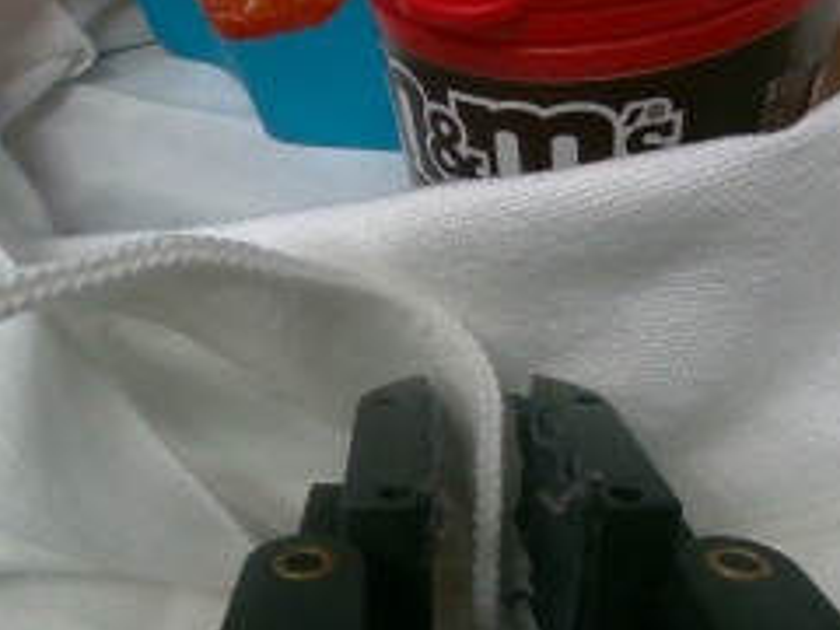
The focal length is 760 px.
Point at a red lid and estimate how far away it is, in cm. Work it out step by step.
Pixel: (498, 36)
Endpoints: (386, 36), (757, 36)
Apparent size = 757 - 386 = 371 px
Physical size ≈ 4.4 cm
Distance from the camera = focal length × physical size / apparent size = 760 × 4.4 / 371 = 9.0 cm
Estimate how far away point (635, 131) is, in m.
0.095
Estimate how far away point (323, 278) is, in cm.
8.7
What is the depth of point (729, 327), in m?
0.109
